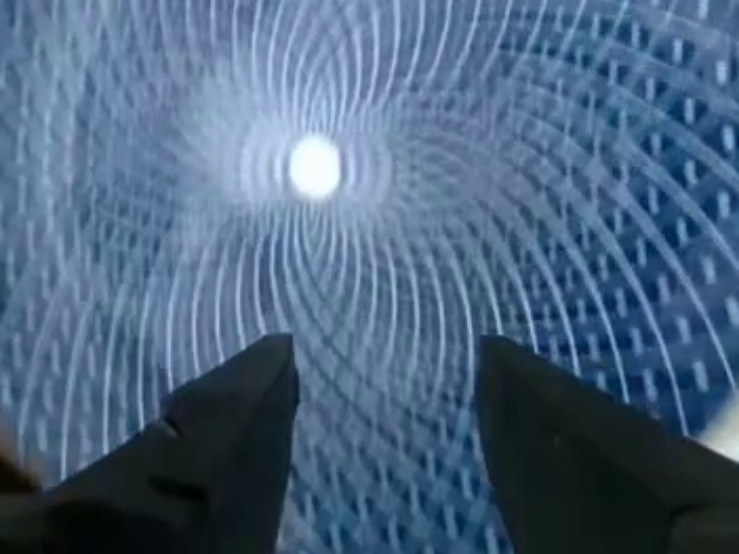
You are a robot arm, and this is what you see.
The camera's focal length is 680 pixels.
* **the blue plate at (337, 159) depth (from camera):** 196 millimeters
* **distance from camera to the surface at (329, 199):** 199 millimeters
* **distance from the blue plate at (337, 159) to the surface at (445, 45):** 43 millimeters
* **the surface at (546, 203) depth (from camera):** 188 millimeters
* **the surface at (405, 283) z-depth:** 203 millimeters
